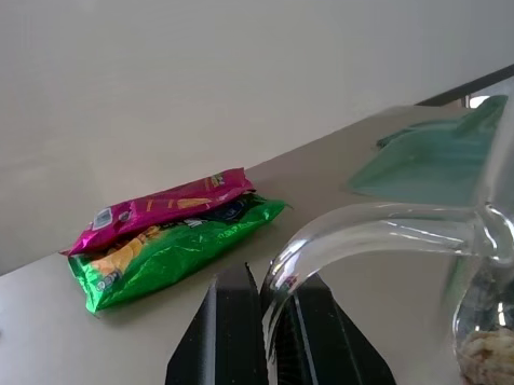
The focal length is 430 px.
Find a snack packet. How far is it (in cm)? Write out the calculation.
Location: (148, 262)
Endpoints: (81, 285), (280, 211)
Size in the image = √((280 - 81)² + (285 - 211)²) = 212 px
Actual size ≈ 19.7 cm
Distance from the camera = focal length · actual size / size in the image = 430 · 19.7 / 212 = 40.0 cm
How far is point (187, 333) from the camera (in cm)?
7.1
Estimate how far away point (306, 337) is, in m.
0.068
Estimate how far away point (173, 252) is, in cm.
37.4
